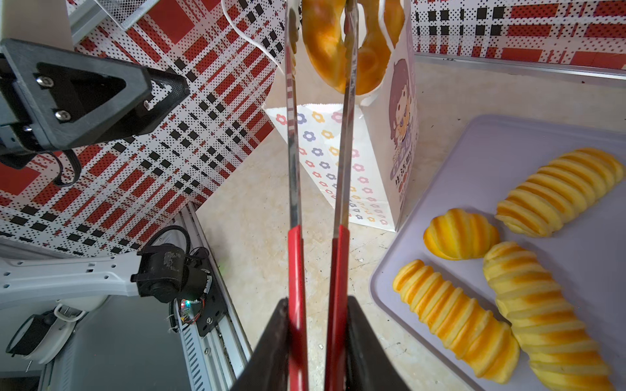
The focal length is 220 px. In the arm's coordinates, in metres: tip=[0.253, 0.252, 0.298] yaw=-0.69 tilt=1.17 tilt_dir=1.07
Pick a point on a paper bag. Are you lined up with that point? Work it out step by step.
Paper bag: pixel (324, 155)
Where the gripper would land if lowered straight down: (314, 316)
Gap right in the picture ≈ -0.020 m, after correcting for the viewing angle (in raw pixels, the point is right of the landing spot)
Gap up in the picture ≈ 0.172 m
Picture right, in the arm's axes = (cos(yaw), sin(yaw)) = (cos(-0.69), sin(-0.69)) = (0.771, -0.637)
Picture up, in the arm's axes = (-sin(yaw), cos(yaw)) = (0.637, 0.771)
Move = gap right × picture right + gap up × picture up = -0.020 × (0.771, -0.637) + 0.172 × (0.637, 0.771) = (0.094, 0.145) m
Target = tip + move = (0.253, 0.252) + (0.094, 0.145) = (0.347, 0.397) m
Length of the move = √(0.094² + 0.145²) = 0.173 m
Lined up (within 0.02 m)? 0.173 ≥ 0.02, so no
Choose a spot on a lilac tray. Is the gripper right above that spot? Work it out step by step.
Lilac tray: pixel (508, 152)
Where the gripper would land if lowered straight down: (314, 316)
Gap right in the picture ≈ 0.232 m
Gap up in the picture ≈ 0.248 m
Picture right, in the arm's axes = (cos(yaw), sin(yaw)) = (cos(-0.69), sin(-0.69)) = (0.771, -0.637)
Picture up, in the arm's axes = (-sin(yaw), cos(yaw)) = (0.637, 0.771)
Move = gap right × picture right + gap up × picture up = 0.232 × (0.771, -0.637) + 0.248 × (0.637, 0.771) = (0.337, 0.043) m
Target = tip + move = (0.253, 0.252) + (0.337, 0.043) = (0.590, 0.295) m
Length of the move = √(0.337² + 0.043²) = 0.340 m
Lined up (within 0.02 m)? 0.340 ≥ 0.02, so no
